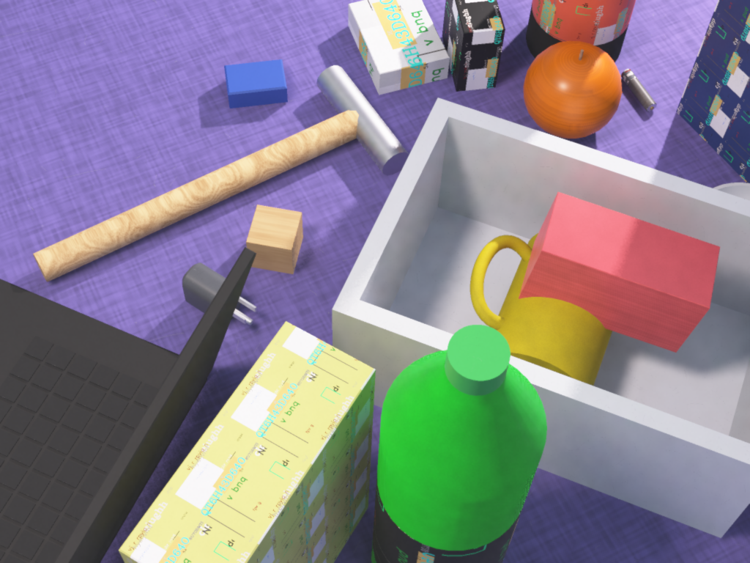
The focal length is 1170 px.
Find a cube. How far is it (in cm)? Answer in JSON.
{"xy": [275, 238], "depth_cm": 91.3}
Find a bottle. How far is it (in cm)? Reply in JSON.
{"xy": [456, 454], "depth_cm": 58.3}
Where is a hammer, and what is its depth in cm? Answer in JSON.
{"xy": [237, 177], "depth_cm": 95.9}
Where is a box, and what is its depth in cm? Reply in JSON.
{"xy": [473, 42], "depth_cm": 99.0}
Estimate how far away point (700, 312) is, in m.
0.797
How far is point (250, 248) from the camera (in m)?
0.918
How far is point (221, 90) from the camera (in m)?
1.036
